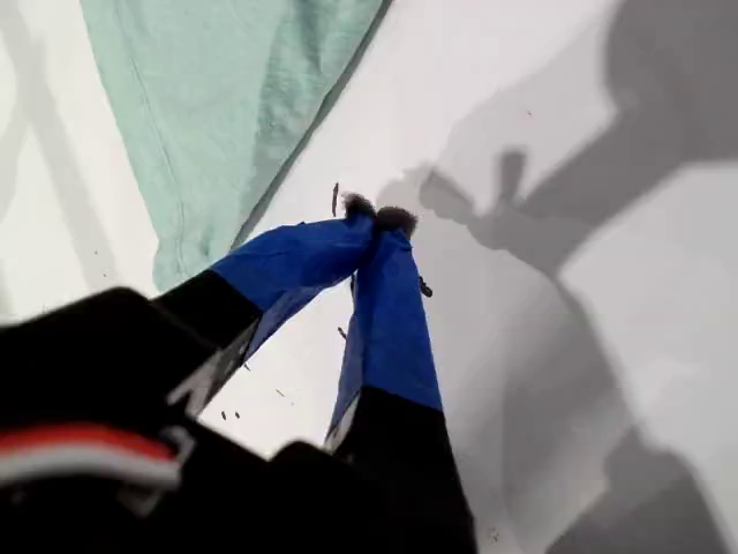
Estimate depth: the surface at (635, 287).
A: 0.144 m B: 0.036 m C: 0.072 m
A
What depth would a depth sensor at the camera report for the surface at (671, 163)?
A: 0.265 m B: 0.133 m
B
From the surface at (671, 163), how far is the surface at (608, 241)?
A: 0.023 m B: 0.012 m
A
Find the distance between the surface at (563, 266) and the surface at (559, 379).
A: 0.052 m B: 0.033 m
B
